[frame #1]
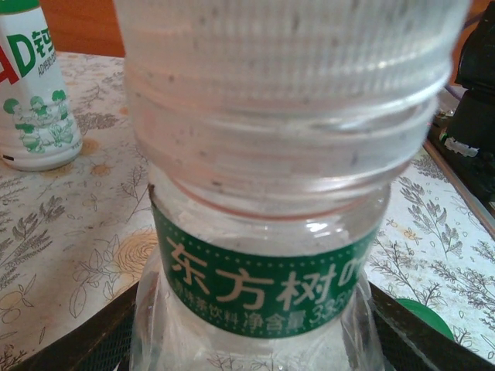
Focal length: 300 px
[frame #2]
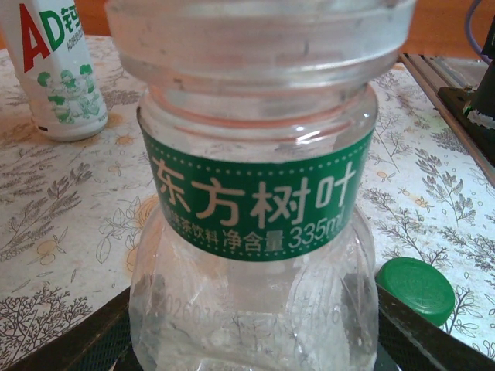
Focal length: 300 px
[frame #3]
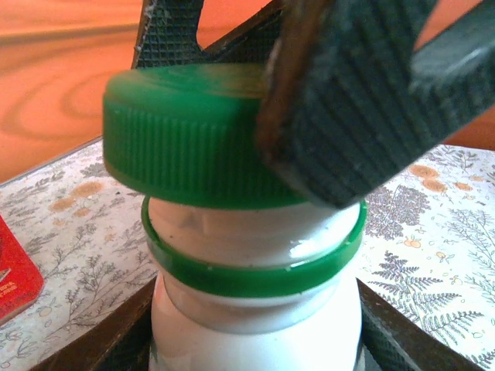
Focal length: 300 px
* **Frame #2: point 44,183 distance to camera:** 24.2 cm
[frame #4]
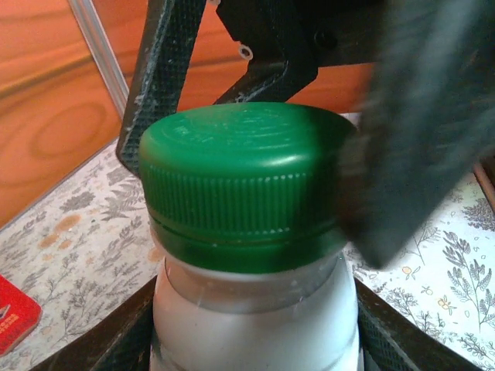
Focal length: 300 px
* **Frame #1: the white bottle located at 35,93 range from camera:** 23.5 cm
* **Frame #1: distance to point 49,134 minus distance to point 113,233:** 3.9 cm
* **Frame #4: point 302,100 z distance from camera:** 66.1 cm
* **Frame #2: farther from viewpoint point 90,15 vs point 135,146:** Point 90,15
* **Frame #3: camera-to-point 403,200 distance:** 38.4 cm
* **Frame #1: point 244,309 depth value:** 6.7 cm
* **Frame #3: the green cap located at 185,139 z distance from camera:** 4.3 cm
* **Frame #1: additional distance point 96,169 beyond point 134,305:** 20.2 cm
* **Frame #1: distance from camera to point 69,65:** 53.3 cm
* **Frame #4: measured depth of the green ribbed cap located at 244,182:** 3.9 cm
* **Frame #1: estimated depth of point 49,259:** 19.3 cm
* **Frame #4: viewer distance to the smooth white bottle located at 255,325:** 5.1 cm
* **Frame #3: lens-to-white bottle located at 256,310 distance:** 6.3 cm
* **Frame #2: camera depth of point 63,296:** 16.6 cm
